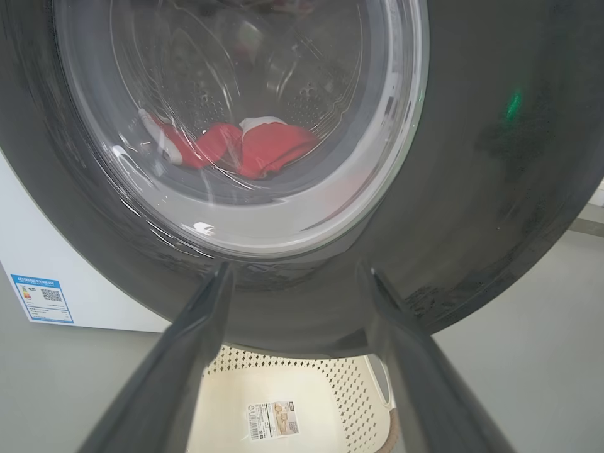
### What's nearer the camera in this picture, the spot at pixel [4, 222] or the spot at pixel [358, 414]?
The spot at pixel [4, 222]

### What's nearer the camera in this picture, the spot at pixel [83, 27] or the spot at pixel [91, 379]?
The spot at pixel [83, 27]

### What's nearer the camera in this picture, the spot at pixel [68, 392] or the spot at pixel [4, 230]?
The spot at pixel [4, 230]

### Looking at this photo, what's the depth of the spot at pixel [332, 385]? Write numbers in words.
Fifty-five centimetres

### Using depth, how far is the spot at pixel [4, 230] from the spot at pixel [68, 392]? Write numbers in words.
Twenty-six centimetres

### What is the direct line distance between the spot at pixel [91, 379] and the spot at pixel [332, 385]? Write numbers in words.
Forty centimetres

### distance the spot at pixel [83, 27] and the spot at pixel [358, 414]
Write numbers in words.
Sixty centimetres

